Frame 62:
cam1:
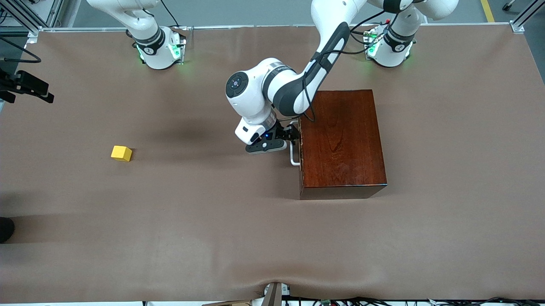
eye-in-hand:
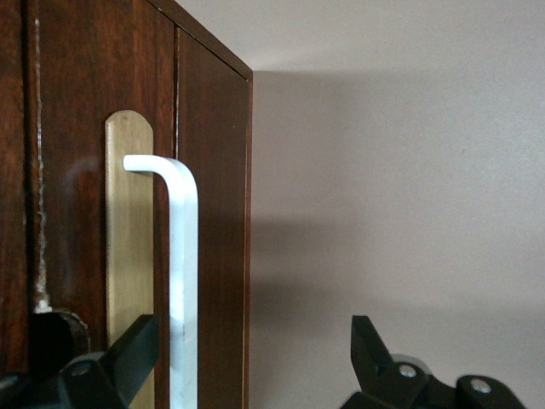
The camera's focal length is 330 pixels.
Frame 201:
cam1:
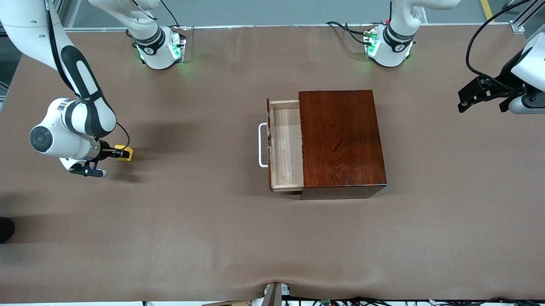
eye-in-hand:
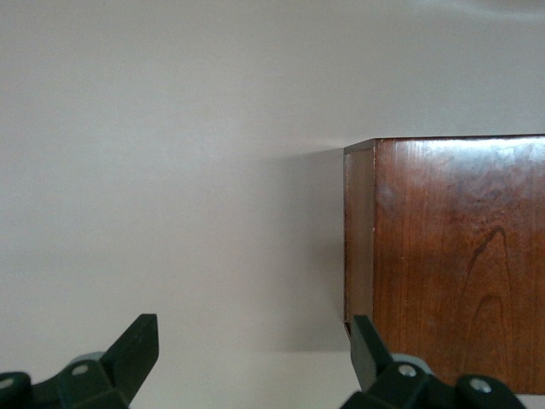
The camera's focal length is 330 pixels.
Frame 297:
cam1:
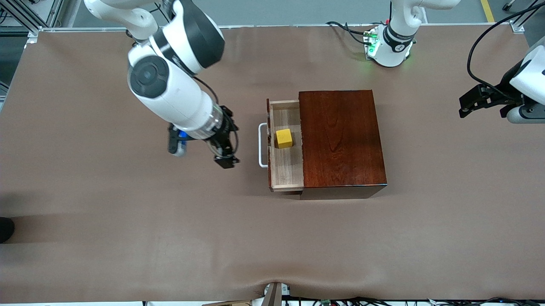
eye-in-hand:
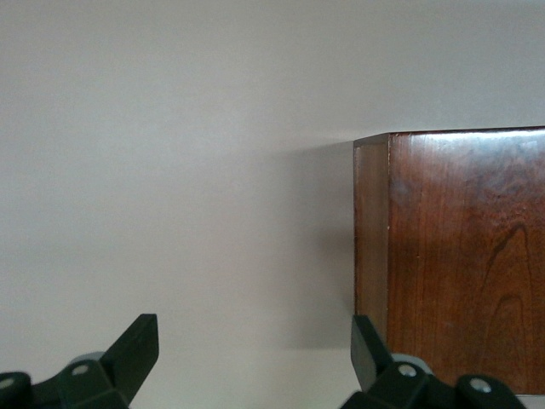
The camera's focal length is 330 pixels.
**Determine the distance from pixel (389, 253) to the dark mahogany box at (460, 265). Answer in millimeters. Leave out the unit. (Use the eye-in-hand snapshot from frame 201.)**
92

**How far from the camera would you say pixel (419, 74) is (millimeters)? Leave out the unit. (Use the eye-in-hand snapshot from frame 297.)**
572

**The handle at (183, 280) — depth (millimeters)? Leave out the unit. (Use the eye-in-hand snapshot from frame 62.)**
145

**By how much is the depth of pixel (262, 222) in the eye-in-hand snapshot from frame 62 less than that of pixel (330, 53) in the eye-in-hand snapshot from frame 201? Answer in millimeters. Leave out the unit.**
297

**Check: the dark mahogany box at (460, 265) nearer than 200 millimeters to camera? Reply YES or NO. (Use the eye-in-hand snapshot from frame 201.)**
NO

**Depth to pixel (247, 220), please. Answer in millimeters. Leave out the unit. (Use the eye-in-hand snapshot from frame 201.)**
636

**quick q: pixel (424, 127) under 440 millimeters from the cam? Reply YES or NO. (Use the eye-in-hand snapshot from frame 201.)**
NO

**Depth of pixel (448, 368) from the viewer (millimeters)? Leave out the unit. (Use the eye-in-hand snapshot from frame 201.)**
437

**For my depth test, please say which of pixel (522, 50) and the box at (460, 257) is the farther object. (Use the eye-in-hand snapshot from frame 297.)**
pixel (522, 50)

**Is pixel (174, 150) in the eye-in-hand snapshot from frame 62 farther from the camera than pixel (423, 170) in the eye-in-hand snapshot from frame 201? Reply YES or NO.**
NO

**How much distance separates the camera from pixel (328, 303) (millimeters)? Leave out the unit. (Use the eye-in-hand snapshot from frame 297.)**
641

